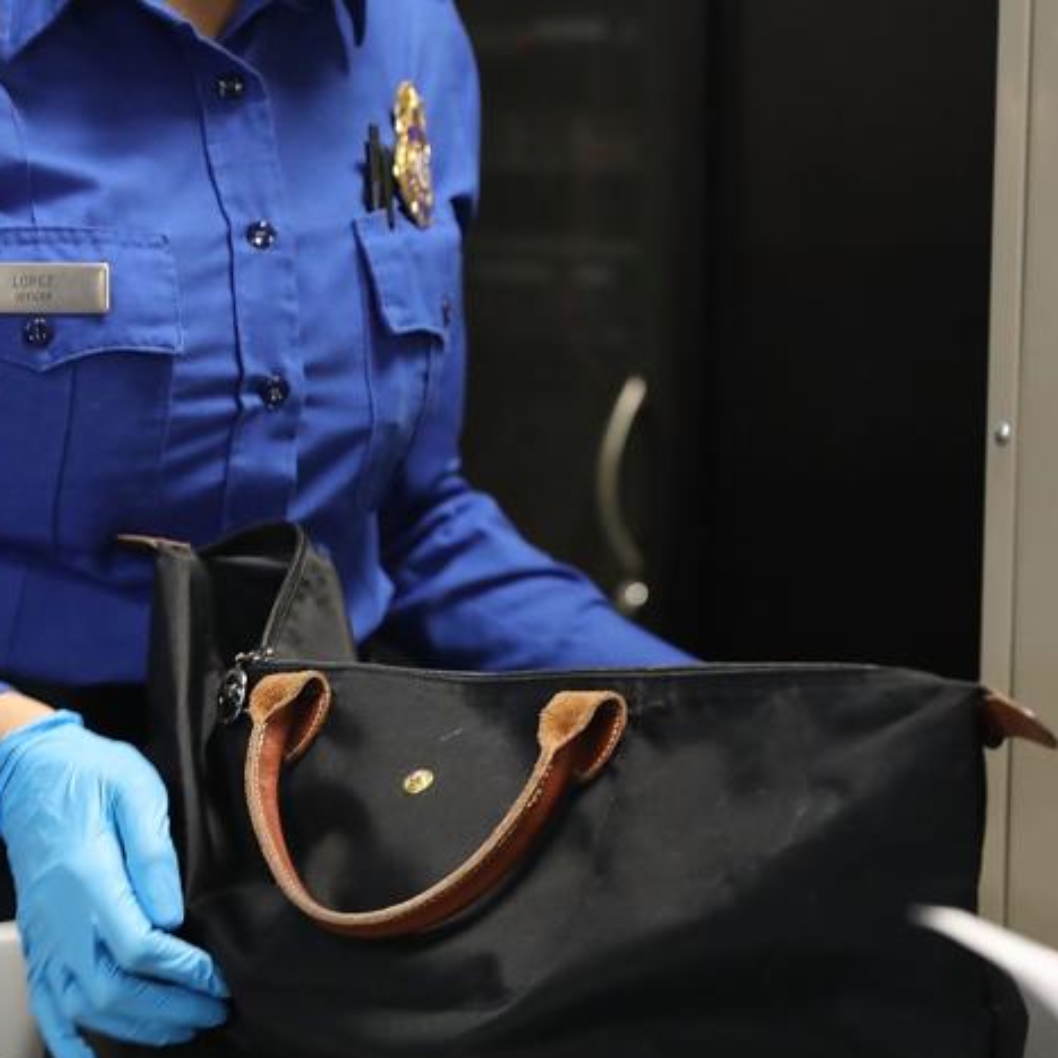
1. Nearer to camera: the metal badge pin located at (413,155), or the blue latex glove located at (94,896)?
The blue latex glove
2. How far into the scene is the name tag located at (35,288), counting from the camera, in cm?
183.5 cm
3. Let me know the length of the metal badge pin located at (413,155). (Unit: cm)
6.9 cm
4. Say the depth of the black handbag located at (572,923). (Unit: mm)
1597 mm
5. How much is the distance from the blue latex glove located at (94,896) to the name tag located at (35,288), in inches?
11.0 in
